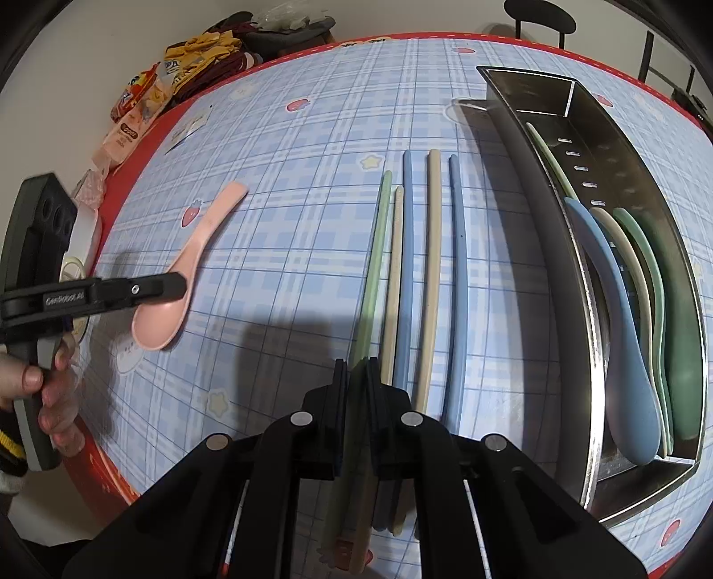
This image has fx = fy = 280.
From the lens, the pink spoon at [209, 227] is about 179 mm away.
In camera coordinates, the green chopstick at [374, 249] has a depth of 152 mm.
The z-distance from the camera to the steel tray at [562, 246] is 93 mm.
The spot at pixel [480, 161] lies at roughly 154 mm from the camera.
The vector from the steel tray at [562, 246] to the green chopstick at [374, 249] has a length of 99 mm.
The real-world distance between the pink spoon at [209, 227] and the spot at pixel [380, 167] is approximately 131 mm.
Between the spot at pixel [380, 167] and the spot at pixel [539, 172], the one that comes first in depth is the spot at pixel [539, 172].
The spot at pixel [324, 267] appears at a camera distance of 157 mm.
